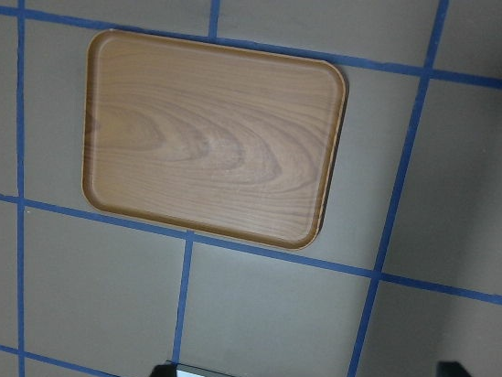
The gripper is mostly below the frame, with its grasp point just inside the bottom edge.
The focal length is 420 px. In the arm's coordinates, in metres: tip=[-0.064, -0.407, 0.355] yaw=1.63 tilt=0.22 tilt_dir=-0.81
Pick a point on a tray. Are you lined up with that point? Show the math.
Tray: at (209, 137)
Going straight down, the gripper lands at: (331, 197)
Error right in the image: about -0.147 m
Error up in the image: about 0.070 m
Image right, in the arm's axes = (cos(yaw), sin(yaw)) = (cos(1.63), sin(1.63)) = (-0.059, 0.998)
Image up, in the arm's axes = (-sin(yaw), cos(yaw)) = (-0.998, -0.059)
Move = error right * image right + error up * image up = -0.147 * (-0.059, 0.998) + 0.070 * (-0.998, -0.059) = (-0.061, -0.151) m
New position = tip + move = (-0.064, -0.407) + (-0.061, -0.151) = (-0.125, -0.558) m
Length of the move = sqrt((-0.061)^2 + (-0.151)^2) = 0.163 m
Lined up (within 0.02 m)? 0.163 >= 0.02, so no
